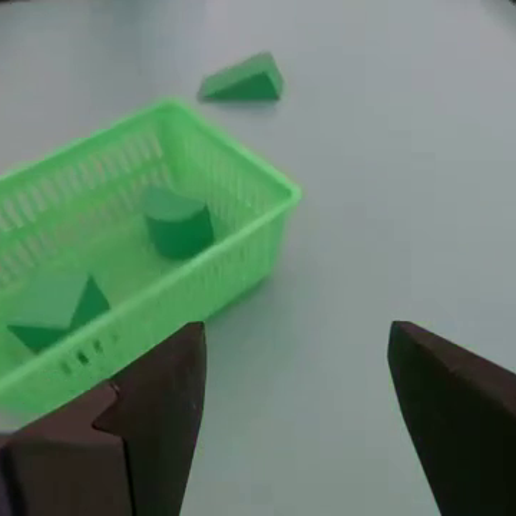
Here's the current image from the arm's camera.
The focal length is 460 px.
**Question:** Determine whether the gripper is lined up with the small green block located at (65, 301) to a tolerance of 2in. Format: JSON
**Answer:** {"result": false}

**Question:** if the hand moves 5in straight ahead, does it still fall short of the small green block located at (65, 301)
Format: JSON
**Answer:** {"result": false}

